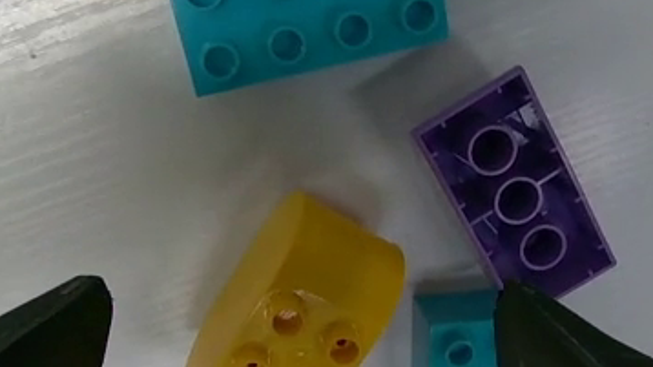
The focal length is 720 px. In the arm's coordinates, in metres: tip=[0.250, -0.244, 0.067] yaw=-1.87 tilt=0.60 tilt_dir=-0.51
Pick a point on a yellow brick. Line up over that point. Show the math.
Yellow brick: at (305, 305)
Where the gripper would land: (276, 257)
Error right in the picture ≈ 0.006 m
Error up in the picture ≈ -0.011 m
Picture right, in the arm's axes = (cos(yaw), sin(yaw)) = (cos(-1.87), sin(-1.87)) = (-0.295, -0.956)
Picture up, in the arm's axes = (-sin(yaw), cos(yaw)) = (0.956, -0.295)
Move = error right · picture right + error up · picture up = 0.006 · (-0.295, -0.956) + (-0.011) · (0.956, -0.295) = (-0.012, -0.002) m
New position = tip + move = (0.250, -0.244) + (-0.012, -0.002) = (0.238, -0.246) m
Distance to move = √((-0.012)² + (-0.002)²) = 0.012 m
Lined up to begin with (within 0.02 m)? 0.012 < 0.02, so yes
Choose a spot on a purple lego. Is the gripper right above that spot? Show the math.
Purple lego: at (495, 156)
Where the gripper would land: (276, 257)
Error right in the picture ≈ 0.057 m
Error up in the picture ≈ 0.021 m
Picture right, in the arm's axes = (cos(yaw), sin(yaw)) = (cos(-1.87), sin(-1.87)) = (-0.295, -0.956)
Picture up, in the arm's axes = (-sin(yaw), cos(yaw)) = (0.956, -0.295)
Move = error right · picture right + error up · picture up = 0.057 · (-0.295, -0.956) + 0.021 · (0.956, -0.295) = (0.003, -0.061) m
New position = tip + move = (0.250, -0.244) + (0.003, -0.061) = (0.253, -0.305) m
Distance to move = √(0.003² + (-0.061)²) = 0.061 m
Lined up (within 0.02 m)? 0.061 ≥ 0.02, so no
